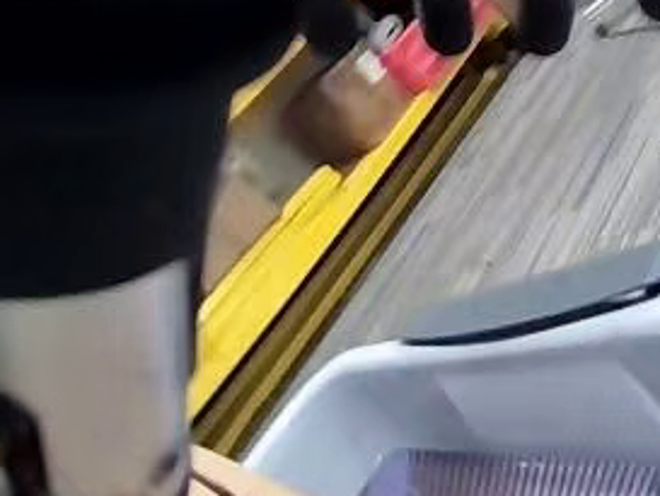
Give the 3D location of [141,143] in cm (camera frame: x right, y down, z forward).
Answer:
(-1.5, -0.9, 6.6)

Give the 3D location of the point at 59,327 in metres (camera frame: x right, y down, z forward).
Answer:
(-0.025, 0.007, 0.075)

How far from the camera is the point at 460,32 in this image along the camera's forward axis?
0.209m

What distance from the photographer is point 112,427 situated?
0.278 ft

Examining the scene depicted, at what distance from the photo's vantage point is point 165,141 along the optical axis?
0.220ft

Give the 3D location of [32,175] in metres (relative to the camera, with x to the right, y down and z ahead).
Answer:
(-0.023, -0.006, 0.065)

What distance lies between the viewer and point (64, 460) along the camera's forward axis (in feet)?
0.282

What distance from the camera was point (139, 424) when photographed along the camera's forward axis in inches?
3.39

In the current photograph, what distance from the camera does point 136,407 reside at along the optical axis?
3.32 inches

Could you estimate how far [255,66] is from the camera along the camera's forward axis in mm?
69

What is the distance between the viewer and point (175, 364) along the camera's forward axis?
85 mm

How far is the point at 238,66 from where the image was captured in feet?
0.219
